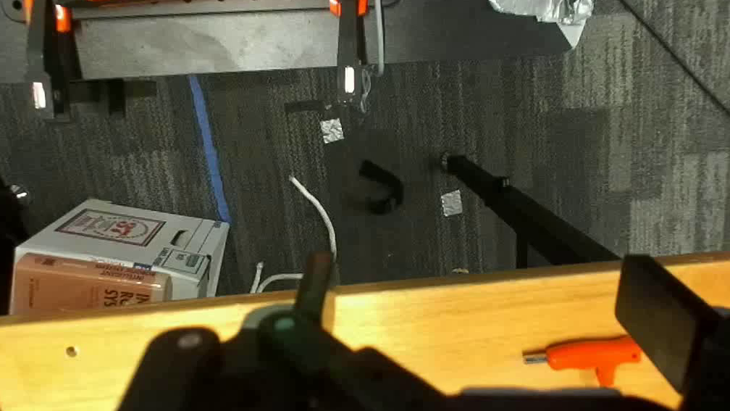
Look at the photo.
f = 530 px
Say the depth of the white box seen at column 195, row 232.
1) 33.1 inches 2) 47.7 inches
2
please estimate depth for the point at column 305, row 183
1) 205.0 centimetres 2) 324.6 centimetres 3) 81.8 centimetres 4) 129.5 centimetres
4
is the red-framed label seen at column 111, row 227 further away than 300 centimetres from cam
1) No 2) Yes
1
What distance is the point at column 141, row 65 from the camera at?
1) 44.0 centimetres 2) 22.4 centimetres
1
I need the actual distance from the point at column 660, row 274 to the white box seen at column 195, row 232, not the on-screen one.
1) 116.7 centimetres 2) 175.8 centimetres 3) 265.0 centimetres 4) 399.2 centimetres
1
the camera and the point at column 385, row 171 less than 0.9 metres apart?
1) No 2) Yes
1
